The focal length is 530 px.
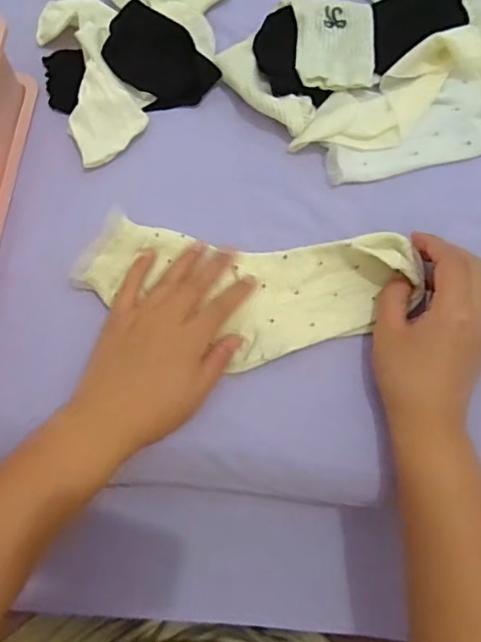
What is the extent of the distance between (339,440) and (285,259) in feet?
0.43

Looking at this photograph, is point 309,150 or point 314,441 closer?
point 314,441

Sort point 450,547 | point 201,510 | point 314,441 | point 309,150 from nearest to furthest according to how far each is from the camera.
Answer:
point 450,547, point 314,441, point 309,150, point 201,510

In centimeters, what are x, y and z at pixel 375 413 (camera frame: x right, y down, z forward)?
(9.3, 6.2, 38.5)

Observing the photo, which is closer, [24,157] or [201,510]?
[24,157]

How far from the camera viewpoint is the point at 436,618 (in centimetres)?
35.0

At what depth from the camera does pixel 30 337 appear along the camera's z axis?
0.38m

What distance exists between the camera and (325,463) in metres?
0.38

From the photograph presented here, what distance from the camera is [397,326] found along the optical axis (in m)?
0.36

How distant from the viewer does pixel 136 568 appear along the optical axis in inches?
18.15

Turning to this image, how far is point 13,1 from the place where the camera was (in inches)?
17.50

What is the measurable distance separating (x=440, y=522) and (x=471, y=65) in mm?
338

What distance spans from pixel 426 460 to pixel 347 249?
5.77 inches

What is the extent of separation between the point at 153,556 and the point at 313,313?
247mm

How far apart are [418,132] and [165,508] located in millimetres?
375

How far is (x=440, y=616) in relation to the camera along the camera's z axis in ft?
1.14

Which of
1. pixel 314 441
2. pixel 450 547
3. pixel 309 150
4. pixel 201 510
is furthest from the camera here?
pixel 201 510

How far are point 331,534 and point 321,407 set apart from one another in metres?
0.14

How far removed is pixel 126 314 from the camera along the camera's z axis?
1.227 ft

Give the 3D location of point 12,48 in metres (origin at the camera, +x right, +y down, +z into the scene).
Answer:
(-0.200, -0.238, 0.432)

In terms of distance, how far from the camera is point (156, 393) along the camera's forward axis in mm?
351

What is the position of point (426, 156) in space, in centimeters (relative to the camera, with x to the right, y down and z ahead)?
(14.7, -13.1, 41.9)
